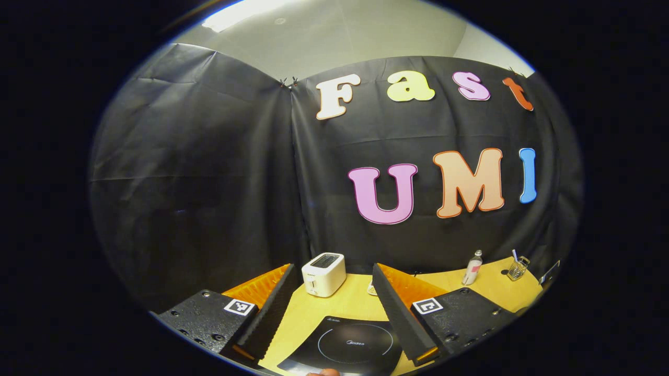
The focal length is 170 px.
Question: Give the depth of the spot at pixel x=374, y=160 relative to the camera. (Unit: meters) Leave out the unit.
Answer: 0.694

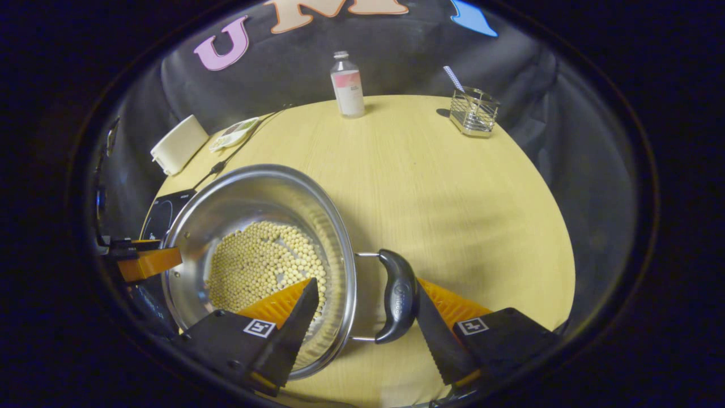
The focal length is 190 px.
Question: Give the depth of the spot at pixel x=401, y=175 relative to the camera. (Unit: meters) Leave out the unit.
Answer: 0.256

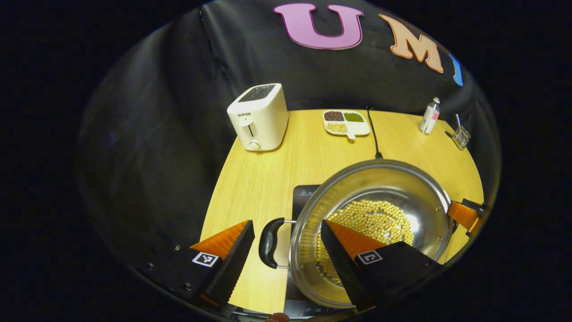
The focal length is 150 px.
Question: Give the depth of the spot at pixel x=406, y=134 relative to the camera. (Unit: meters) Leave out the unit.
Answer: 0.377

